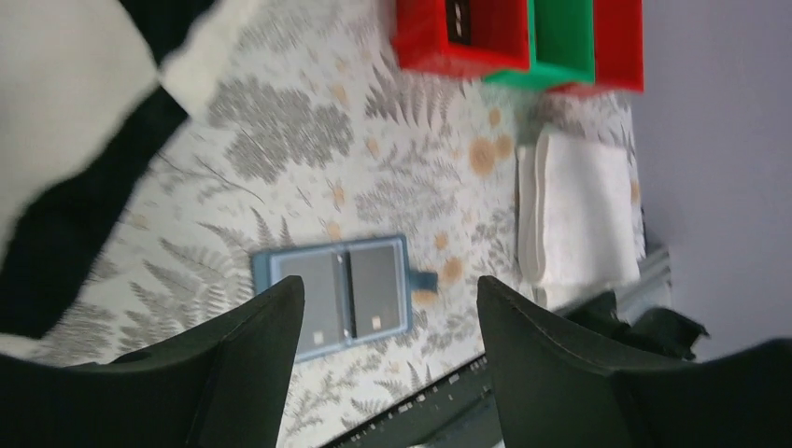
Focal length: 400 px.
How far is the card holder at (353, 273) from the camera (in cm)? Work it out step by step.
Real size ≈ 10.0 cm
Edges: (327, 244), (341, 349)
Apparent size = sqrt((341 - 327)^2 + (349 - 244)^2) = 106 px
Depth = focal length * real size / apparent size = 400 * 10.0 / 106 = 37.7 cm
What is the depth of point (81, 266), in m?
0.213
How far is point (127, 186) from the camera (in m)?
0.230
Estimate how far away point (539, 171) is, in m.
0.499
